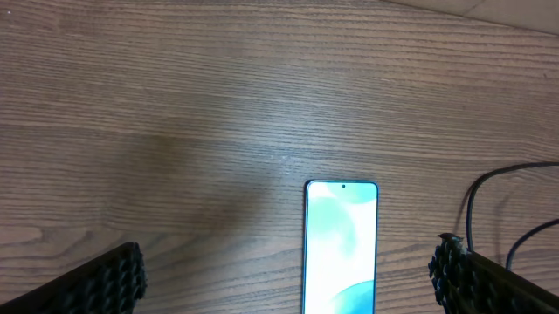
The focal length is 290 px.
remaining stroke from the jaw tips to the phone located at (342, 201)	16 centimeters.
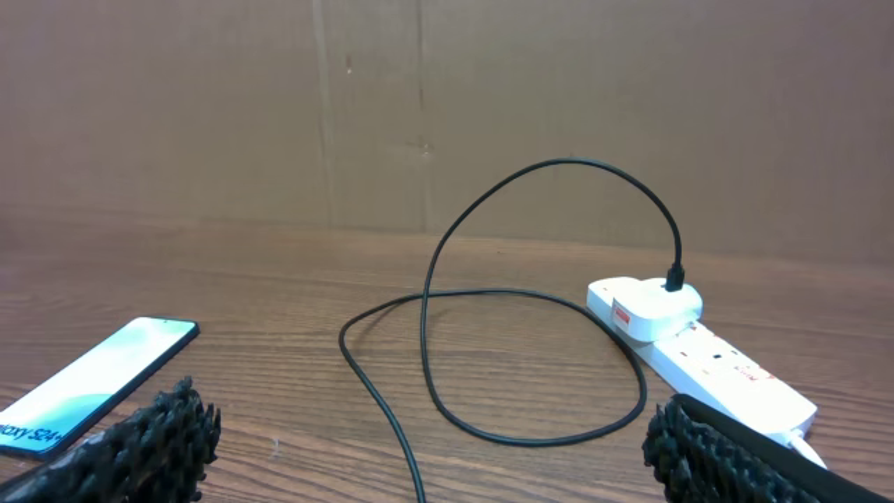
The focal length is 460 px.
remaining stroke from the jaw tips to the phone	18 centimeters.
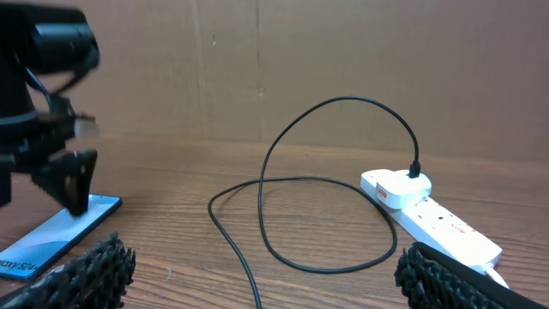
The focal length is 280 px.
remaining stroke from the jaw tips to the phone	18 centimeters.
